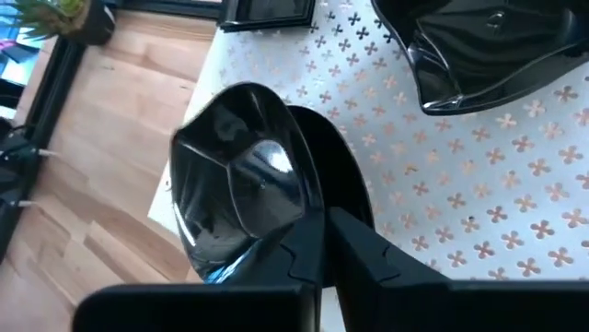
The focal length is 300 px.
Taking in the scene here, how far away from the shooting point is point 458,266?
0.125 meters

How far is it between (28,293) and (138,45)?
48.5cm

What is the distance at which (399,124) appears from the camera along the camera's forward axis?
0.147 metres

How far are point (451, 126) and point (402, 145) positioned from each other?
23 mm

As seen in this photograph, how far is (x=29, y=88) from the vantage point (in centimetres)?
64.6

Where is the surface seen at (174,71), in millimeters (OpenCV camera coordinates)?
(-197, -148, 464)

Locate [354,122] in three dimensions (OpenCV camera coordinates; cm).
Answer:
(2.9, -2.3, 15.8)

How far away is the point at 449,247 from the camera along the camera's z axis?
12.8cm

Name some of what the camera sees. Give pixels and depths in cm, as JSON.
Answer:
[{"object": "glossy black angular plate", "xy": [241, 184], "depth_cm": 14.1}]

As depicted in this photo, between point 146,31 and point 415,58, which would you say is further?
point 146,31

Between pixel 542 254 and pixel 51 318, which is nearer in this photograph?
pixel 542 254

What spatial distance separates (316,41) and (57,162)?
61.8 centimetres

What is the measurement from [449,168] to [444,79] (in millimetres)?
39

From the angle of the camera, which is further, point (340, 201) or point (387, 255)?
point (340, 201)

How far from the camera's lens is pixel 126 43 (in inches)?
21.00

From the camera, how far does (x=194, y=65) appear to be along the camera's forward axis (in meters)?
0.445

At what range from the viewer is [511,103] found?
12.8 centimetres

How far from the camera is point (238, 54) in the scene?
0.661 ft
